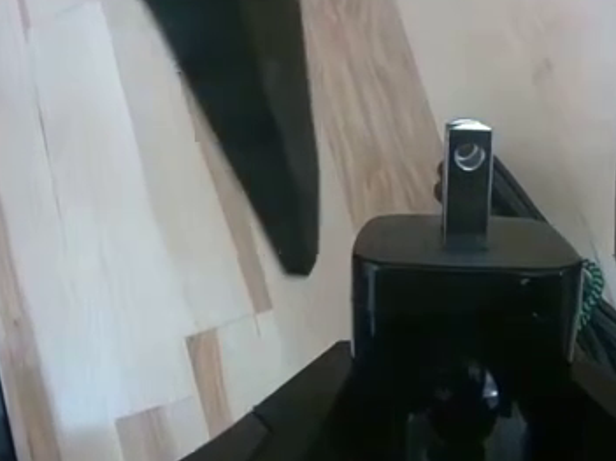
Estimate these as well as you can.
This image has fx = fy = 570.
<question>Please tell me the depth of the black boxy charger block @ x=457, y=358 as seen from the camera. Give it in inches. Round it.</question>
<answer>3 inches</answer>
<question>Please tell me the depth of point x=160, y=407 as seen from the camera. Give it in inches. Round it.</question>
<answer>10 inches</answer>
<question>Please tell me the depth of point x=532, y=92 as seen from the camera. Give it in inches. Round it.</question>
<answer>9 inches</answer>
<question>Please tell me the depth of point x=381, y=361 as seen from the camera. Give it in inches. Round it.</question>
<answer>3 inches</answer>
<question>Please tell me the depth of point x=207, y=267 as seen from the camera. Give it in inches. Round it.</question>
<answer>10 inches</answer>
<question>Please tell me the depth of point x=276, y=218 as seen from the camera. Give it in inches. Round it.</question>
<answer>3 inches</answer>
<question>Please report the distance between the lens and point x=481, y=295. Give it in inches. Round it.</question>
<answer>3 inches</answer>
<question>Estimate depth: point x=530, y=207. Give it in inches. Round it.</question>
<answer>8 inches</answer>
